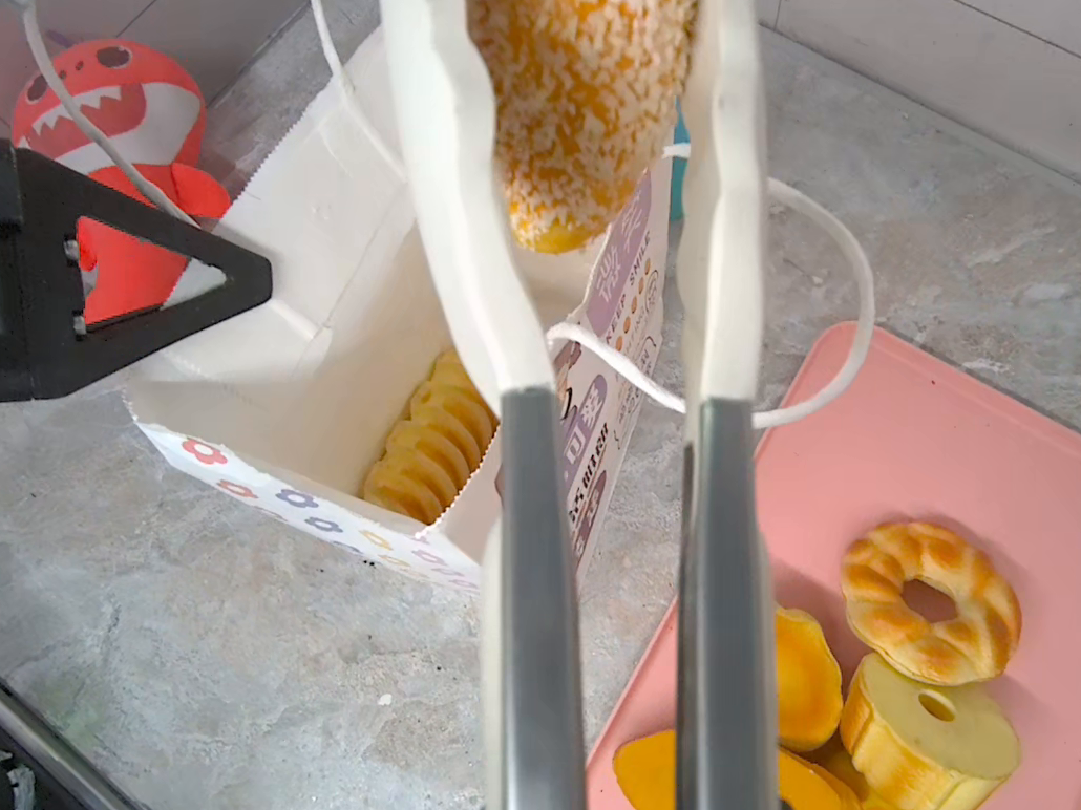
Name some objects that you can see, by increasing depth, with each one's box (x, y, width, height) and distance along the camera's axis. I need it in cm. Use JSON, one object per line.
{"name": "braided ring bread", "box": [842, 521, 180, 164], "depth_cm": 39.7}
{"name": "red plush toy", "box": [12, 40, 219, 283], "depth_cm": 50.8}

